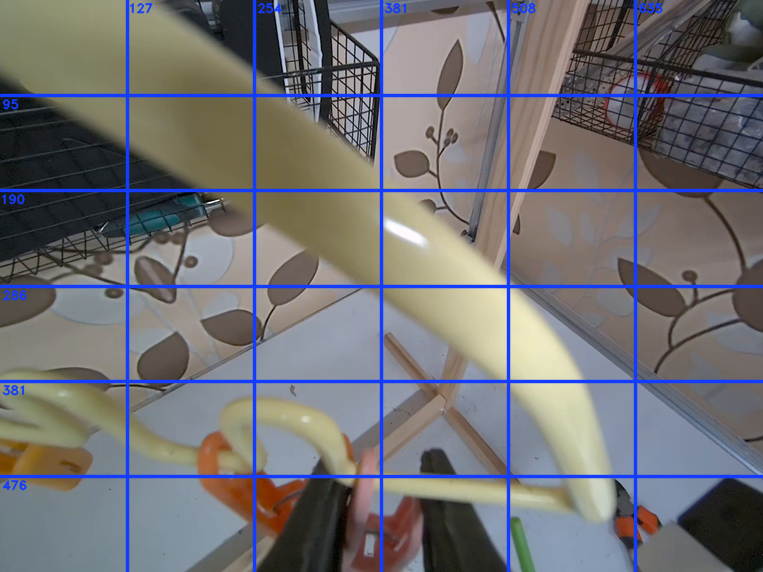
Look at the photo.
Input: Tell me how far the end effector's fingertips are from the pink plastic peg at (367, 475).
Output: About 0.019 m.
